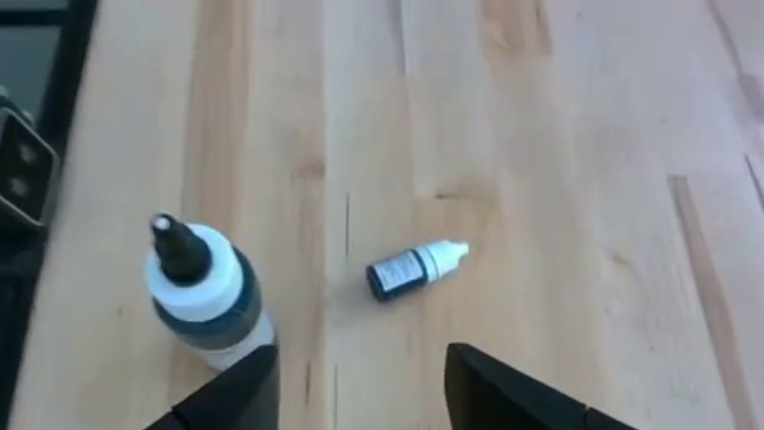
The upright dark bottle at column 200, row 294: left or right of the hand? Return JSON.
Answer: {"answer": "left"}
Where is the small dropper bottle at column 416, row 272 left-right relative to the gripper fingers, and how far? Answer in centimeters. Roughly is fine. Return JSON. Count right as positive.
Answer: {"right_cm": 3}
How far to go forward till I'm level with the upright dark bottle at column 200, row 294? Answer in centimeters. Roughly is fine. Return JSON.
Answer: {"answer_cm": 4}
